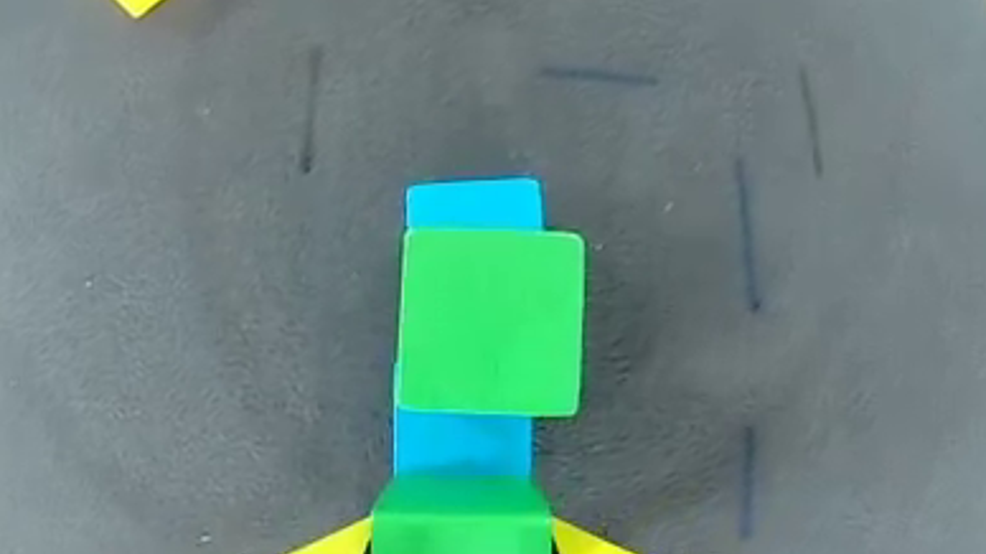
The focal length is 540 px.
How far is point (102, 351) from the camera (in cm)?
14.3
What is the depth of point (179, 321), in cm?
14.4
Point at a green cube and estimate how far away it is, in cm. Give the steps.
Pixel: (491, 321)
Endpoints: (487, 412), (494, 231)
Size in pixels = √((494 - 487)² + (412 - 231)²) = 181 px
Real size ≈ 2.9 cm
Distance = focal length · real size / size in pixels = 540 · 2.9 / 181 = 8.7 cm
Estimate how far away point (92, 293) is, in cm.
14.4
